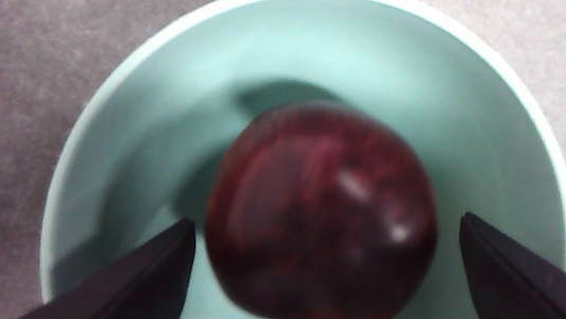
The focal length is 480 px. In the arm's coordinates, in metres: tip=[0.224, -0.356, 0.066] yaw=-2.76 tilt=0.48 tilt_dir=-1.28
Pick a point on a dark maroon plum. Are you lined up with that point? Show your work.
Dark maroon plum: at (322, 178)
Spot straight below the gripper: (333, 229)
Gap right in the image ≈ -0.003 m
Gap up in the image ≈ 0.013 m
Image right, in the arm's axes = (cos(yaw), sin(yaw)) = (cos(-2.76), sin(-2.76)) = (-0.928, -0.372)
Image up, in the arm's axes = (-sin(yaw), cos(yaw)) = (0.372, -0.928)
Move = gap right × image right + gap up × image up = -0.003 × (-0.928, -0.372) + 0.013 × (0.372, -0.928) = (0.008, -0.011) m
New position = tip + move = (0.224, -0.356) + (0.008, -0.011) = (0.232, -0.367) m
Length of the move = √(0.008² + (-0.011)²) = 0.014 m
Lined up (within 0.02 m)? 0.014 < 0.02, so yes
